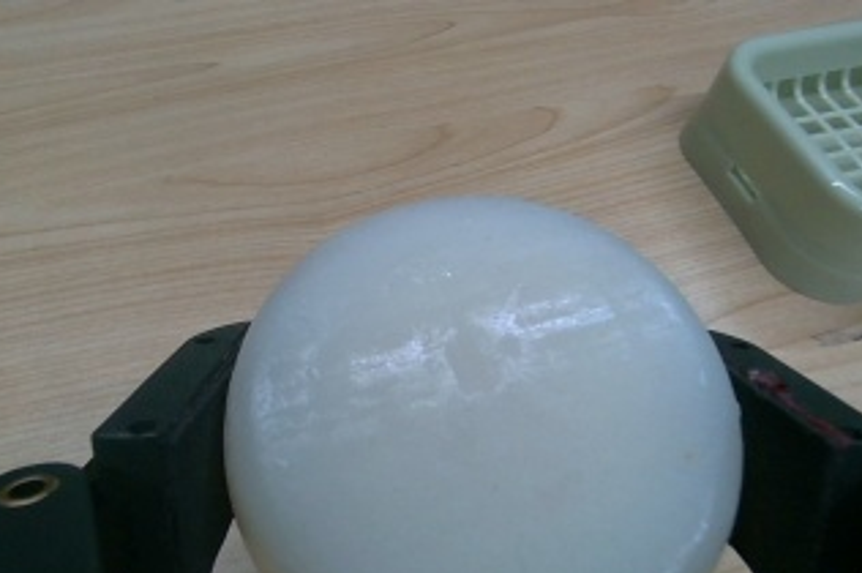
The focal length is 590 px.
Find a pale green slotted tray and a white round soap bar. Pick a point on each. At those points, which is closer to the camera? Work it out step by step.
Pale green slotted tray: at (836, 214), depth ≈ 15.9 cm
White round soap bar: at (486, 429), depth ≈ 6.9 cm
Comparison: 6.9 < 15.9
Answer: white round soap bar
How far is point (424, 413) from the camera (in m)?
0.070
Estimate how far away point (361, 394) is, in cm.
7.1
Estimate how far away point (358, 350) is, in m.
0.072
